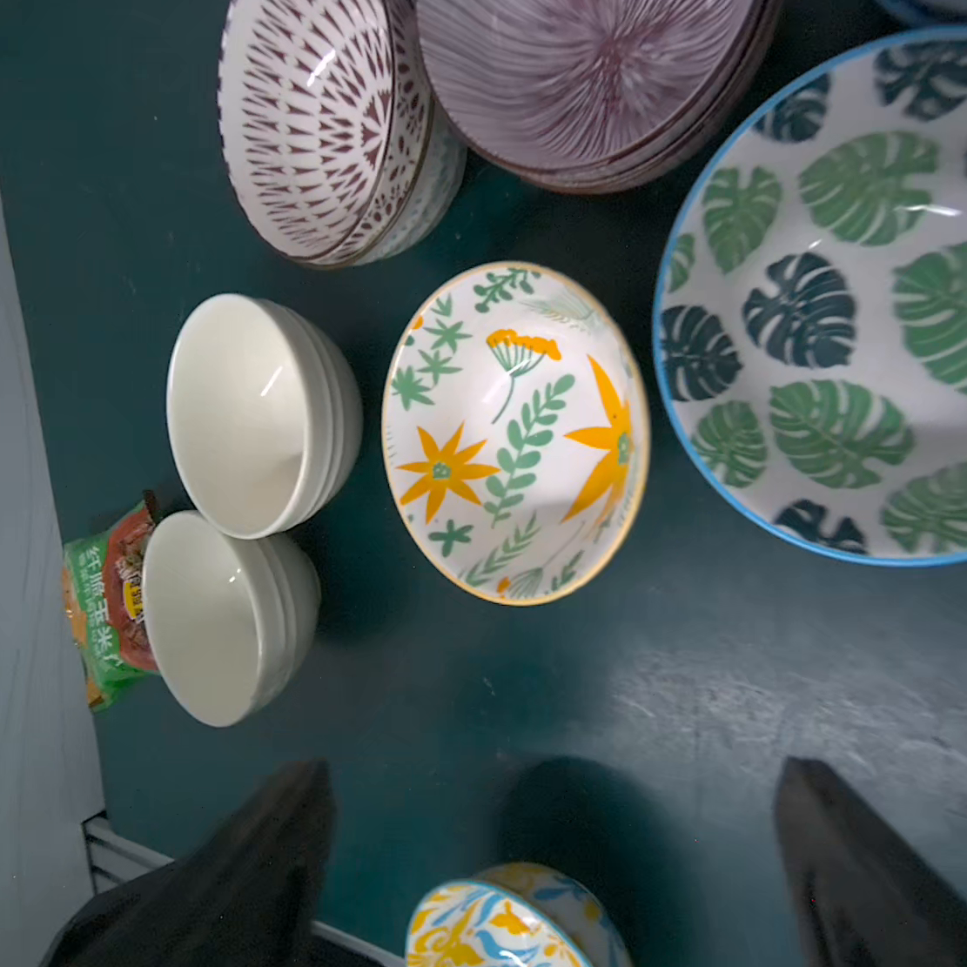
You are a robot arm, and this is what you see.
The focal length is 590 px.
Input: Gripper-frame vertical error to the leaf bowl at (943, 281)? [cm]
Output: up 5.4 centimetres
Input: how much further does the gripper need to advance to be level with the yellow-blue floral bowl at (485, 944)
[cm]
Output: around 10.0 centimetres
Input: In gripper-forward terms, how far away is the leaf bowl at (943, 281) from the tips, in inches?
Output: around 5.1 inches
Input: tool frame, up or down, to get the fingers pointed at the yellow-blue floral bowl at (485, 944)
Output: down
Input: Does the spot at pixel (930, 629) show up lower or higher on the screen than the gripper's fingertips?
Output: higher
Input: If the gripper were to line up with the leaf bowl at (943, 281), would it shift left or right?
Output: right
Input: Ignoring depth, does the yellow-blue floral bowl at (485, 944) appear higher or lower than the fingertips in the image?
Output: lower
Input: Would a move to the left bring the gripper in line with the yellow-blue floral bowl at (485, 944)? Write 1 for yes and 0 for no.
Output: 1
